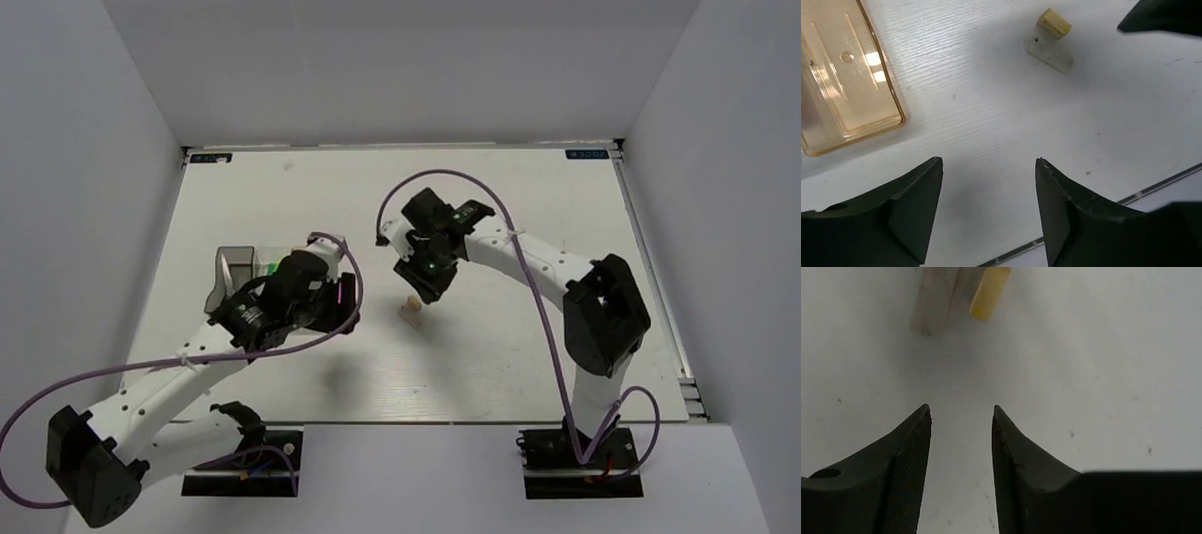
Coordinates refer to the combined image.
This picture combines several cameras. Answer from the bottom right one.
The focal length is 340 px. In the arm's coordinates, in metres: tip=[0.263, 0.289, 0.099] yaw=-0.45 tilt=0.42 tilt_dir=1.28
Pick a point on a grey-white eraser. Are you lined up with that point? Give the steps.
Grey-white eraser: pixel (937, 290)
Where the gripper would land: (974, 342)
Gap right in the picture: about -0.020 m
Gap up in the picture: about 0.037 m
Picture right, in the arm's axes = (cos(yaw), sin(yaw)) = (cos(-0.45), sin(-0.45)) = (0.900, -0.435)
Picture up, in the arm's axes = (-sin(yaw), cos(yaw)) = (0.435, 0.900)
Move = gap right * picture right + gap up * picture up = -0.020 * (0.900, -0.435) + 0.037 * (0.435, 0.900) = (-0.002, 0.042) m
Goal = tip + move = (0.263, 0.289) + (-0.002, 0.042) = (0.261, 0.331) m
Length of the move = sqrt((-0.002)^2 + 0.042^2) = 0.042 m
Lined up (within 0.02 m)? 0.042 >= 0.02, so no
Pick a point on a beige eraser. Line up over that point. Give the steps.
Beige eraser: pixel (990, 289)
Where the gripper would land: (974, 342)
Gap right in the picture: about 0.010 m
Gap up in the picture: about 0.041 m
Picture right, in the arm's axes = (cos(yaw), sin(yaw)) = (cos(-0.45), sin(-0.45)) = (0.900, -0.435)
Picture up, in the arm's axes = (-sin(yaw), cos(yaw)) = (0.435, 0.900)
Move = gap right * picture right + gap up * picture up = 0.010 * (0.900, -0.435) + 0.041 * (0.435, 0.900) = (0.027, 0.033) m
Goal = tip + move = (0.263, 0.289) + (0.027, 0.033) = (0.290, 0.322) m
Length of the move = sqrt(0.027^2 + 0.033^2) = 0.043 m
Lined up before moving (within 0.02 m)? 0.043 >= 0.02, so no
